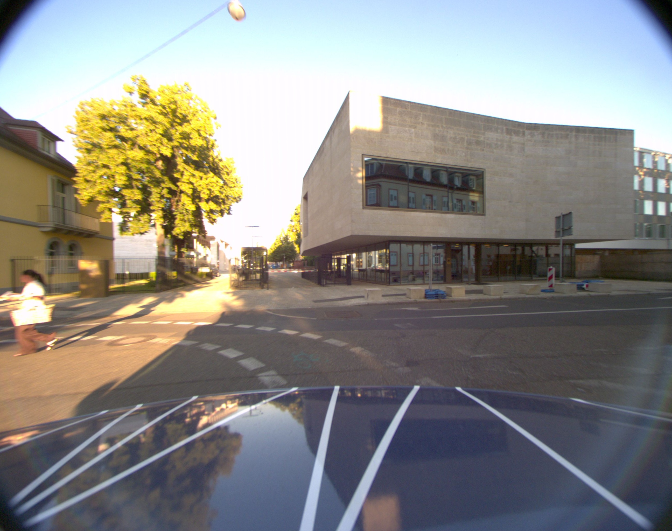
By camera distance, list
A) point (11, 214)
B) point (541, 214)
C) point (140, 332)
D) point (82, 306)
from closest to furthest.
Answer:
1. point (140, 332)
2. point (82, 306)
3. point (11, 214)
4. point (541, 214)

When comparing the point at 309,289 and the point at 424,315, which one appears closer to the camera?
the point at 424,315

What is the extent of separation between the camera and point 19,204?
488 inches

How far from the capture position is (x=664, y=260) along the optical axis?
55.9ft

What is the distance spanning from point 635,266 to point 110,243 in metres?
42.4

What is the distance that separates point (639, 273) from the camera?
18298 millimetres

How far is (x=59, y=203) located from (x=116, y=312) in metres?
12.0

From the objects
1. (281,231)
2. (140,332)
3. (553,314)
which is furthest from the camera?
(281,231)

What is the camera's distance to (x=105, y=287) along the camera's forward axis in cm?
1224

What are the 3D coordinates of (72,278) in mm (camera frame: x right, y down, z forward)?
(-17741, 721, 15811)

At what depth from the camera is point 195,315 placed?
8.90m

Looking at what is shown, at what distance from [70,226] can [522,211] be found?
29.7m

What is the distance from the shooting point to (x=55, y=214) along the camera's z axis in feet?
47.4

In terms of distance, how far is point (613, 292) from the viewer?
12.5m

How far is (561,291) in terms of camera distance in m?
11.8

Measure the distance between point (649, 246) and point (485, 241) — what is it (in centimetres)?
3774

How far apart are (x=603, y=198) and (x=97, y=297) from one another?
1226 inches

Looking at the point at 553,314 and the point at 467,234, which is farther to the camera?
the point at 467,234

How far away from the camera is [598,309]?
341 inches

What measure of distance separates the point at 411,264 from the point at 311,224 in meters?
17.7

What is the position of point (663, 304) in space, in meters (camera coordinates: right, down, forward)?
(13.10, 1.45, 9.48)

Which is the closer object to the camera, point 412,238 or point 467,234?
point 412,238

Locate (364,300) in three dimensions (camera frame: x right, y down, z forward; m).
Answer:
(1.32, 1.57, 11.57)
